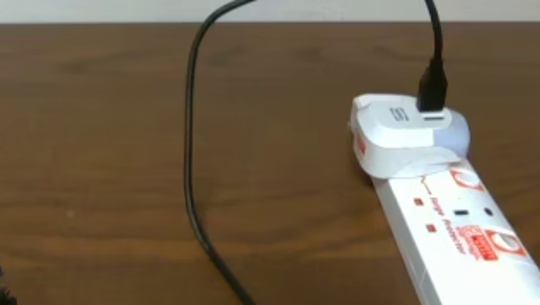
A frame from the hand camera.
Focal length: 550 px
How much more remote from the camera is the spot at pixel 297,86 than the spot at pixel 355,172?
Options: 26 cm | 10 cm | 16 cm
10 cm
The spot at pixel 338,229 or the spot at pixel 266,69: which one is farther away from the camera?
Options: the spot at pixel 266,69 | the spot at pixel 338,229
the spot at pixel 266,69
distance from camera to the spot at pixel 33,140?
Options: 16 cm | 65 cm | 26 cm | 41 cm
41 cm
From this vantage point, how far off is the spot at pixel 482,26?
Options: 62 cm | 37 cm | 14 cm | 23 cm
62 cm
Roughly how far is the spot at pixel 482,26 from the spot at pixel 266,69 in the actual scene?
Options: 56 cm | 27 cm | 116 cm
27 cm
What's the depth to the spot at pixel 55,45?
Options: 54 cm | 117 cm
54 cm
Judging from the image, how far is the spot at pixel 338,229 from the spot at pixel 33,140?
Options: 4 cm | 24 cm | 7 cm | 13 cm
24 cm
